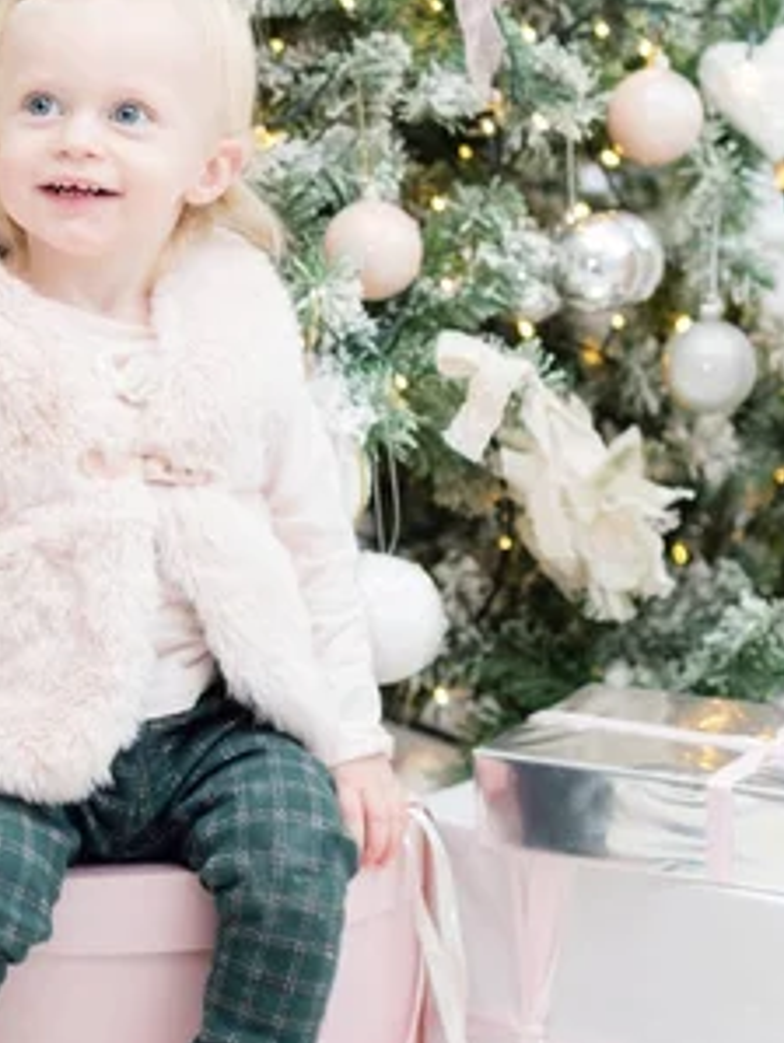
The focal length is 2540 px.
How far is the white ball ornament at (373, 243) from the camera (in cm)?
164.2
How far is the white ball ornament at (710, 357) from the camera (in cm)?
179.9
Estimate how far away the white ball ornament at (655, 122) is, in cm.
173.7
